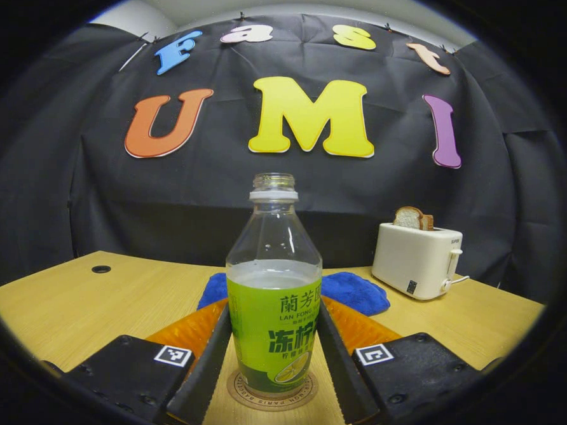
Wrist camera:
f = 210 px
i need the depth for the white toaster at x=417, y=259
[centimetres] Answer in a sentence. The estimated depth of the white toaster at x=417, y=259 from the camera is 32.3 centimetres.
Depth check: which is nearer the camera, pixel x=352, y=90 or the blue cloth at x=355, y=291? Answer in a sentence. In the comparison between pixel x=352, y=90 and the blue cloth at x=355, y=291, the closer to the camera is the blue cloth at x=355, y=291.
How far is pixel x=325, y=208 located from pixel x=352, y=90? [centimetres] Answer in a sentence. Measured in 3D, the distance from pixel x=325, y=208 to pixel x=352, y=90 is 41.2 centimetres.
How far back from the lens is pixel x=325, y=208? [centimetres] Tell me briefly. The depth of pixel x=325, y=208 is 47.7 centimetres.
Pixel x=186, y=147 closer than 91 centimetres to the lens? yes
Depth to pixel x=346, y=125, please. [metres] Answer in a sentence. Seen from the camera, pixel x=346, y=125 lies at a depth of 0.472 metres.
